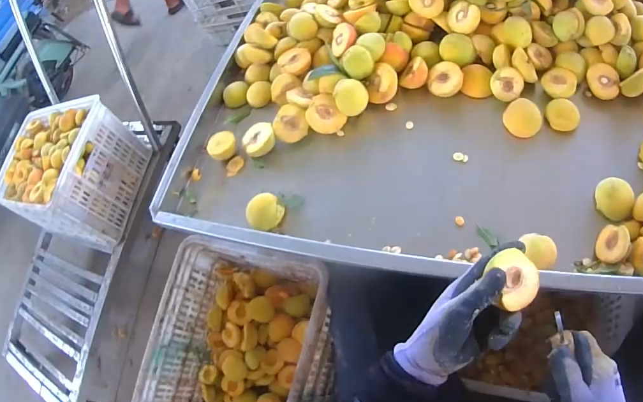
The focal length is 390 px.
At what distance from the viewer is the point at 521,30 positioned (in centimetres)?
56.1

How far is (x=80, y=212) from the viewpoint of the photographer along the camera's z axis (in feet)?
2.915

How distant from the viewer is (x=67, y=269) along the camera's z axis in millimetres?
1145

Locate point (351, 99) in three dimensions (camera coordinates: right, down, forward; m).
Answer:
(0.050, -0.171, 0.641)

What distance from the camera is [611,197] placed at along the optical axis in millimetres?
437

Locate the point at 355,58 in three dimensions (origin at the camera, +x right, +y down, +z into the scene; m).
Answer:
(0.057, -0.243, 0.639)

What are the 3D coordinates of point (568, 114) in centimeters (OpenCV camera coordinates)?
(38.8, -13.1, 51.4)

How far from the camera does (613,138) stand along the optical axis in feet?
1.647

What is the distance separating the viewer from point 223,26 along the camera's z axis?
1235mm

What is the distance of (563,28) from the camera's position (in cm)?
53.9

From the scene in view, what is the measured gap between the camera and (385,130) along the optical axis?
2.112 ft

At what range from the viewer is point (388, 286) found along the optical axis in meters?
0.529
